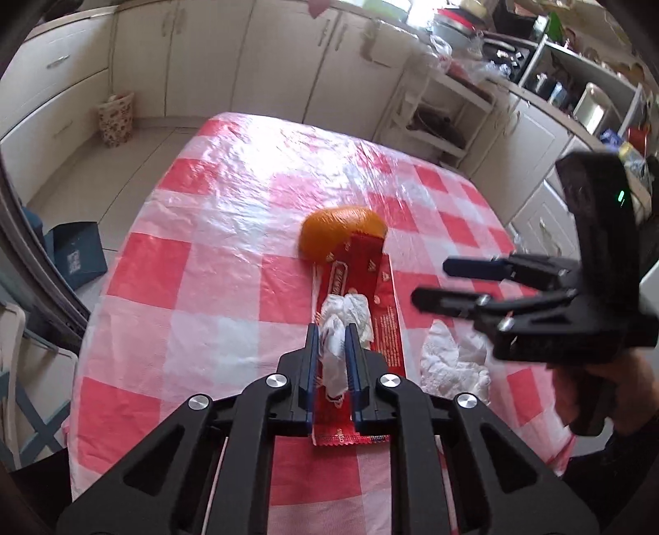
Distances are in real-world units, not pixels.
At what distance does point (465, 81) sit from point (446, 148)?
1.120 ft

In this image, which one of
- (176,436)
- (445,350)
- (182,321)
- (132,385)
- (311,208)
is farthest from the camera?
(311,208)

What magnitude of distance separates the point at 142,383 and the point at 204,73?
127.2cm

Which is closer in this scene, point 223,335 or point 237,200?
point 223,335

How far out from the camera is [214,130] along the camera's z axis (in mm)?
271

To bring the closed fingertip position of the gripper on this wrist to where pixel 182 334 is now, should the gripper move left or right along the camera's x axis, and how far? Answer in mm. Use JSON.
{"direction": "left", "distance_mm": 85}

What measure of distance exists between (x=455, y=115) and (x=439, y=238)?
1165mm

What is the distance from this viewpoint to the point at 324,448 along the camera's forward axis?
0.373 ft

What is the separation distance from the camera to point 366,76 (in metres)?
0.89

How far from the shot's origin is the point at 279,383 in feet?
0.25

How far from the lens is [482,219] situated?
35.1 centimetres

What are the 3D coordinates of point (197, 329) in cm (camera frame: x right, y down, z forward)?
(-7.7, 3.6, 13.3)

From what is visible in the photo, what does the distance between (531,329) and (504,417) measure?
140mm

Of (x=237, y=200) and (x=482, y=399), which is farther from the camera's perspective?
(x=237, y=200)

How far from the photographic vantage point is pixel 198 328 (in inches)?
5.27

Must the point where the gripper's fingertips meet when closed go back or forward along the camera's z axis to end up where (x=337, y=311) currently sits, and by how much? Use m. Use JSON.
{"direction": "forward", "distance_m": 0.022}

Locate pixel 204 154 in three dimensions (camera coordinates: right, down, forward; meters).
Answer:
(-0.134, -0.124, 0.235)

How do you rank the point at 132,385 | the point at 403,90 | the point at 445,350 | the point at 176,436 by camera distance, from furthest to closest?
the point at 403,90 > the point at 445,350 > the point at 132,385 > the point at 176,436

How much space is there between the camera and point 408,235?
0.26 m

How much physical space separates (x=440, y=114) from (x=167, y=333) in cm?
131.9

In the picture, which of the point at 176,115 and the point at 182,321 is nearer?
the point at 182,321

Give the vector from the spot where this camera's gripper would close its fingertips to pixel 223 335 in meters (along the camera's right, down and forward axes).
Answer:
(-0.061, 0.005, 0.007)

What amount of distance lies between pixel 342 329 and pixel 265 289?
0.06 metres

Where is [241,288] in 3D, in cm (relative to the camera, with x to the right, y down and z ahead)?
(-5.6, 1.4, 16.1)

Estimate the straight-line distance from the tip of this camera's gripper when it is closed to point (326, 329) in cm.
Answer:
1.1

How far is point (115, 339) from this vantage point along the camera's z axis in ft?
0.35

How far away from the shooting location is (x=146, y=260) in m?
0.14
